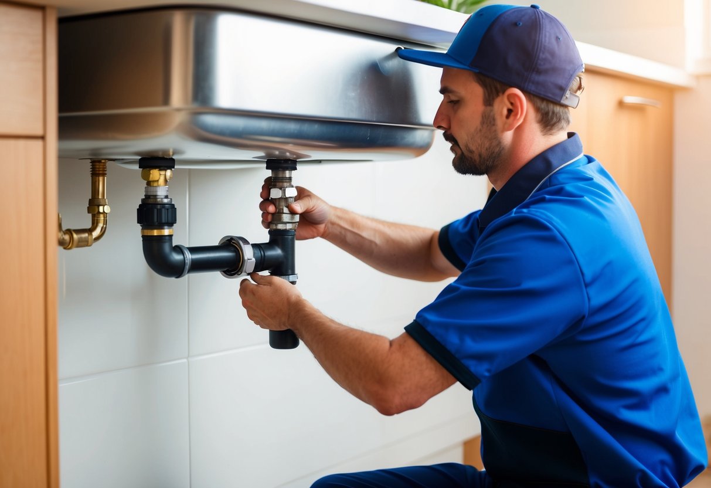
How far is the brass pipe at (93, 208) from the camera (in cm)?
94.3
